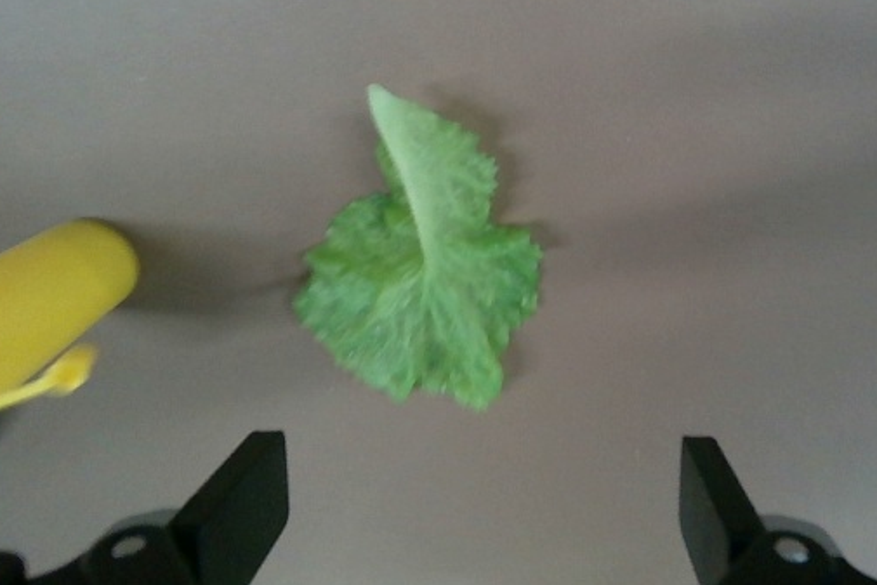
**Question:** which way from the lettuce @ [421, 266] is the gripper in the image, left or right? Format: JSON
**Answer:** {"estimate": "right"}

**Question:** Move the bottle @ [44, 301], not the camera: which way, horizontally, gets it centred in the image? Format: JSON
**Answer:** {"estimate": "right"}

**Question:** If the gripper moves 79 mm straight forward, do its fingertips undershoot the position level with the bottle @ [44, 301]? Format: JSON
**Answer:** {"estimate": true}

